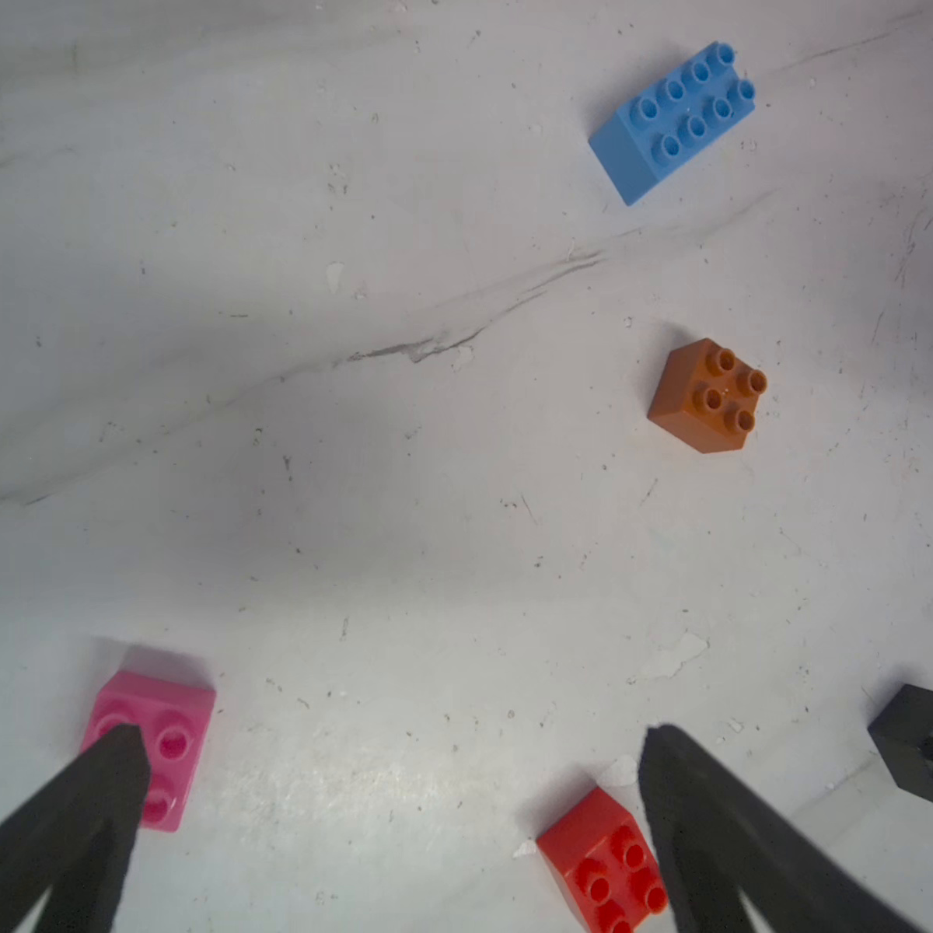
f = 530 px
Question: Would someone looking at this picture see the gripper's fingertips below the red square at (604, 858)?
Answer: no

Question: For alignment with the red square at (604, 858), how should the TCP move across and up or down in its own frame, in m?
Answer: right: 0.069 and down: 0.106

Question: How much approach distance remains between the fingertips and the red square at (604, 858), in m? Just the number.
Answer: 0.040

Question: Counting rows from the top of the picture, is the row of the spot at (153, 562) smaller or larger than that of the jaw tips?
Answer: smaller

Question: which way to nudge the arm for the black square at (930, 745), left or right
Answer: right

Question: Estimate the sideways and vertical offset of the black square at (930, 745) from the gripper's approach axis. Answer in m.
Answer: right: 0.221 and down: 0.111

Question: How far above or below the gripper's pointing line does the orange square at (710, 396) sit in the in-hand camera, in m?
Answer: up: 0.017

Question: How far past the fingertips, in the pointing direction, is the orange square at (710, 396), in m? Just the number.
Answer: 0.130

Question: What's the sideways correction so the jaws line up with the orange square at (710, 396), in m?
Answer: right: 0.120

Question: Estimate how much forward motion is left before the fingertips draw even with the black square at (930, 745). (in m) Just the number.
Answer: 0.083

